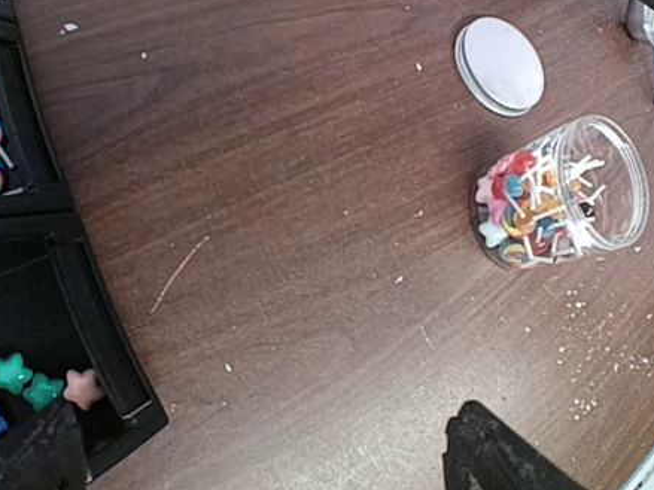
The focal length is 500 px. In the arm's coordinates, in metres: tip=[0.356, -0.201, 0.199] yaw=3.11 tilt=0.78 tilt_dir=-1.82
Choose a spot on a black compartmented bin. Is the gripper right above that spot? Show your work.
Black compartmented bin: pixel (20, 286)
Spot straight below the gripper: (195, 373)
Offset right in the image: about -0.102 m
Offset up in the image: about 0.042 m
Image right, in the arm's axes = (cos(yaw), sin(yaw)) = (cos(3.11), sin(3.11)) = (-1.000, 0.032)
Image up, in the arm's axes = (-sin(yaw), cos(yaw)) = (-0.032, -1.000)
Move = offset right * image right + offset up * image up = -0.102 * (-1.000, 0.032) + 0.042 * (-0.032, -1.000) = (0.101, -0.045) m
Goal = tip + move = (0.356, -0.201) + (0.101, -0.045) = (0.457, -0.246) m
Length of the move = sqrt(0.101^2 + (-0.045)^2) = 0.111 m
Lined up (within 0.02 m)? 0.111 >= 0.02, so no
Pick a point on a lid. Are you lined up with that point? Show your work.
Lid: pixel (496, 61)
Spot straight below the gripper: (195, 373)
Offset right in the image: about 0.225 m
Offset up in the image: about 0.226 m
Image right, in the arm's axes = (cos(yaw), sin(yaw)) = (cos(3.11), sin(3.11)) = (-1.000, 0.032)
Image up, in the arm's axes = (-sin(yaw), cos(yaw)) = (-0.032, -1.000)
Move = offset right * image right + offset up * image up = 0.225 * (-1.000, 0.032) + 0.226 * (-0.032, -1.000) = (-0.232, -0.219) m
Goal = tip + move = (0.356, -0.201) + (-0.232, -0.219) = (0.124, -0.420) m
Length of the move = sqrt((-0.232)^2 + (-0.219)^2) = 0.319 m
Lined up (within 0.02 m)? 0.319 >= 0.02, so no
